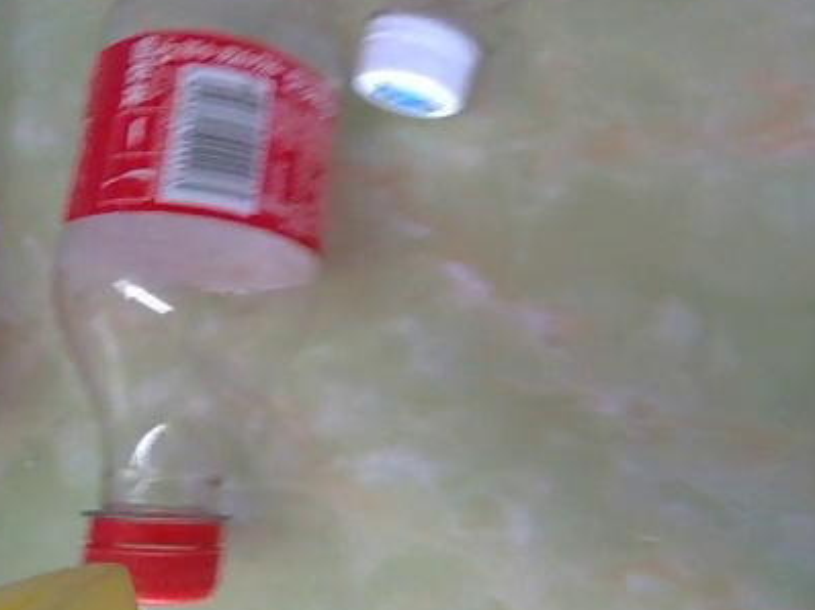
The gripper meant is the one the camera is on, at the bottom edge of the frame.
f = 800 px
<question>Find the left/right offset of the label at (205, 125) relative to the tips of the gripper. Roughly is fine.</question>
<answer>left: 6 cm</answer>
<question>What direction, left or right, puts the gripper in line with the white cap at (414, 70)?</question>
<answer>left</answer>
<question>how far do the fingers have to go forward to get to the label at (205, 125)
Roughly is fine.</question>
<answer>11 cm</answer>
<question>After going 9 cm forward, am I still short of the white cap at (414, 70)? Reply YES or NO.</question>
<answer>YES</answer>
